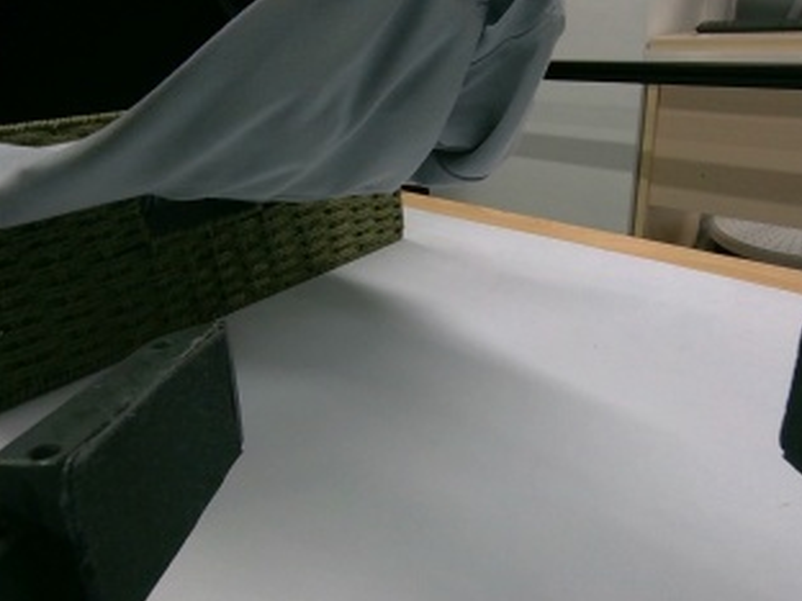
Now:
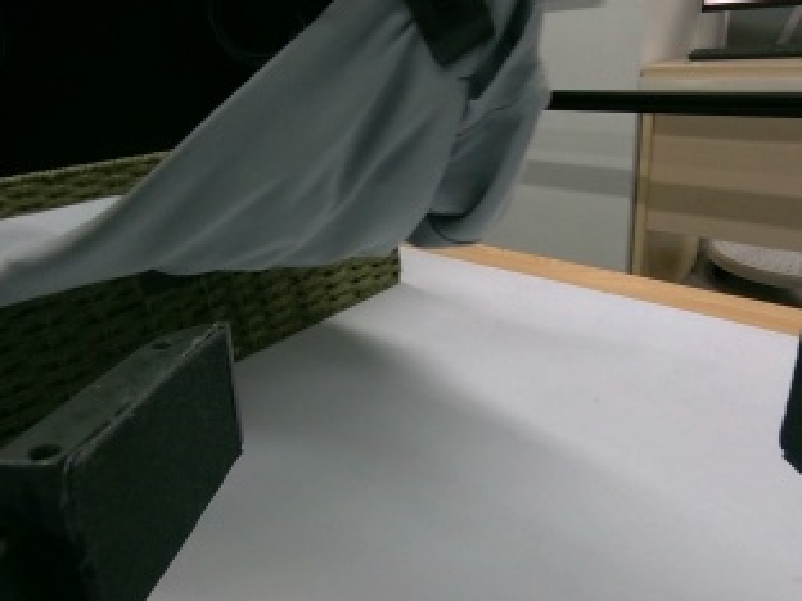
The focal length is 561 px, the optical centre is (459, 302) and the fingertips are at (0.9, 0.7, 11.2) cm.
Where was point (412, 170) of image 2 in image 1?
[424, 98]
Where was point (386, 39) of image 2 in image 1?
out of view
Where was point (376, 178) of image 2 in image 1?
[388, 105]
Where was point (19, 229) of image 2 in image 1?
[27, 151]
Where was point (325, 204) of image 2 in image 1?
[335, 127]
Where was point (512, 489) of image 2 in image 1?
[516, 425]
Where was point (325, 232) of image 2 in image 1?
[333, 159]
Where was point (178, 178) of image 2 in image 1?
[191, 89]
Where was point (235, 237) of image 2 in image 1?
[244, 158]
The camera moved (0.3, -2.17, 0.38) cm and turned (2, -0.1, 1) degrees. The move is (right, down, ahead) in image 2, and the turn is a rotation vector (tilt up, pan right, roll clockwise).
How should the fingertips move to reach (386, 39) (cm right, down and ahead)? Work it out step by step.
Match in image 1: out of view, so can't triangulate
Depth ≈ 20.8 cm
Right of the camera = (x − centre x) × depth / focal length = (386 − 459) × 20.8 / 561 = -2.7 cm
Down from the camera = (y − centre y) × depth / focal length = (39 − 302) × 20.8 / 561 = -9.8 cm
From the fingertips = (right, down, depth) − fingertips = (-2.7, -9.8, 20.8) − (0.9, 0.7, 11.2) = (-3.6, -10.5, 9.6) cm
Is that point where the fingertips would close? no
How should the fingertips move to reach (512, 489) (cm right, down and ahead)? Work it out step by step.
Match in image 1: (516, 425)
Lens distortion: small
With the camera's turn undone = (516, 425) rotated by (-2, 0.1, -1) degrees = (520, 445)
Shift in y = 445 − 489 = -44 px
Pixels from centre = 445 − 302 = 143 px
Depth = (focal length × move down − pixels from centre × move ahead) / shift = (561 × (-2.17) − 143 × 0.38) / (-44) = (-1217.37 − 54.34) / (-44) = -1271.71 / (-44) = 28.9 cm
Right of the camera = (x − centre x) × depth / focal length = (512 − 459) × 28.9 / 561 = 2.7 cm
Down from the camera = (y − centre y) × depth / focal length = (489 − 302) × 28.9 / 561 = 9.6 cm
From the fingertips = (right, down, depth) − fingertips = (2.7, 9.6, 28.9) − (0.9, 0.7, 11.2) = (1.8, 8.9, 17.7) cm
Is that point where the fingertips would close? no
